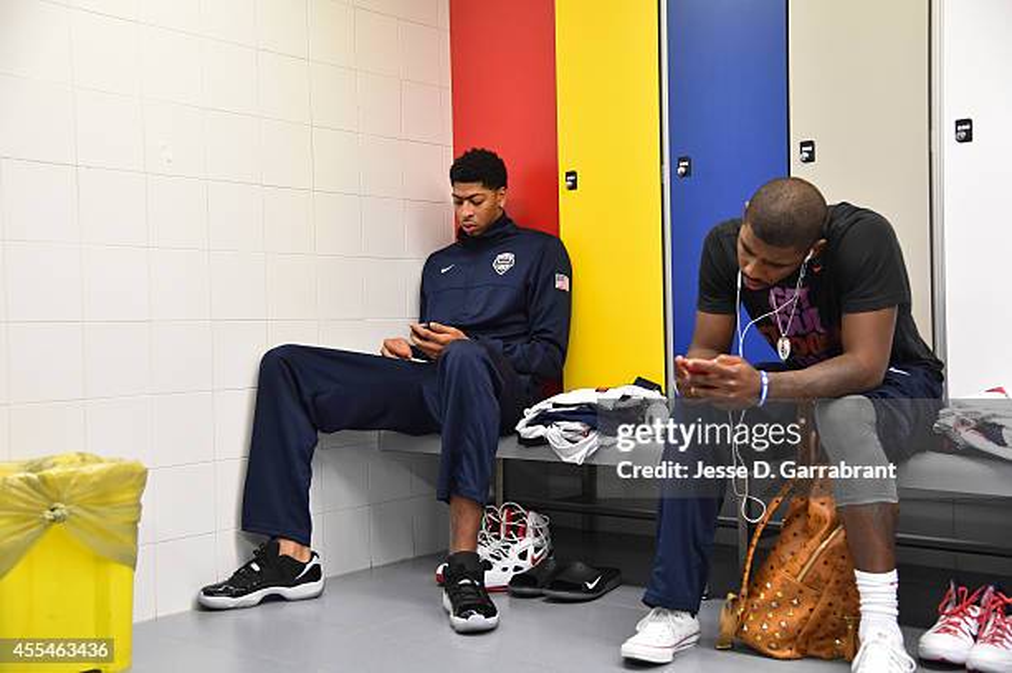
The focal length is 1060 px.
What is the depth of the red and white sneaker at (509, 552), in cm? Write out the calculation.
Edges: (504, 502), (504, 590)
True span across the view ≈ 26.6 cm
Span in pixels = 590 - 502 = 88 px
Distance from the camera = focal length · true span / span in pixels = 1060 · 26.6 / 88 = 320.4 cm
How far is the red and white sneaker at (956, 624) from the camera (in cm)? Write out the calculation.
Edges: (987, 586), (949, 665)
True span across the view ≈ 18.6 cm
Span in pixels = √((987 - 949)² + (665 - 586)²) = 88 px
Distance from the camera = focal length · true span / span in pixels = 1060 · 18.6 / 88 = 224.0 cm
